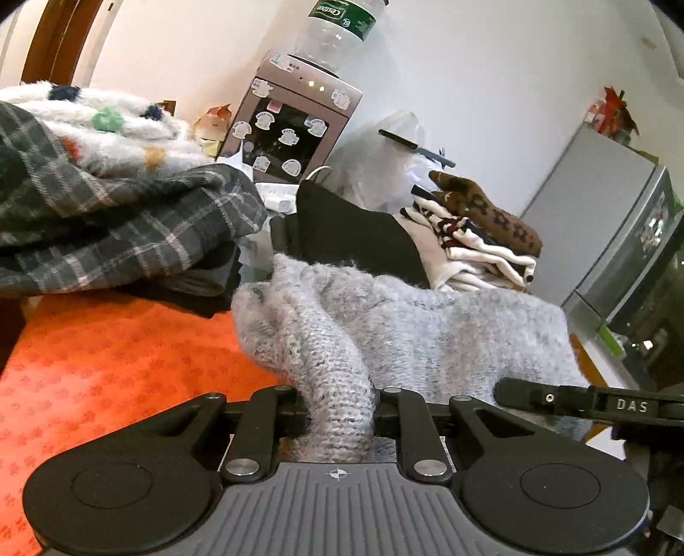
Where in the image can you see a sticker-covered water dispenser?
(295, 128)

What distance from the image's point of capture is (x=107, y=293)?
1.021ft

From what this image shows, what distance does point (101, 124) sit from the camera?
207 mm

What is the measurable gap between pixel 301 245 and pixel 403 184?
0.394 m

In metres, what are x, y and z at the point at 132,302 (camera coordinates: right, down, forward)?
(-0.246, 0.004, 0.326)

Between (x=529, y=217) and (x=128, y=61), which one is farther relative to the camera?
(x=529, y=217)

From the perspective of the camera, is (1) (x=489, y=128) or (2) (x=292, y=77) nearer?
(2) (x=292, y=77)

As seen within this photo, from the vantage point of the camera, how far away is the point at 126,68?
63.2cm

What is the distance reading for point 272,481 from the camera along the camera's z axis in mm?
56

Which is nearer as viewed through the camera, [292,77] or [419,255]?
[419,255]

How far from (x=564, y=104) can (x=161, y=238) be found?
5.583ft

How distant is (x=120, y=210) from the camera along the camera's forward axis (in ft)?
0.762

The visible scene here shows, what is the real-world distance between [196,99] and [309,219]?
68.9cm

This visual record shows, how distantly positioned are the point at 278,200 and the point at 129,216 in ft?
1.545

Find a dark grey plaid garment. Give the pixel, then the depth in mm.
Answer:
(120, 231), 244 mm

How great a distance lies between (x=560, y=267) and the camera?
3.884 feet

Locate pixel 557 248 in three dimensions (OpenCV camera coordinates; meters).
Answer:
(1.000, -0.232, 1.209)

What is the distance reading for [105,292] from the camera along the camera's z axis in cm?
31.1

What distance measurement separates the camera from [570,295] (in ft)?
3.675

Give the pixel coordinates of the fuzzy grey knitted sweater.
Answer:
(411, 325)
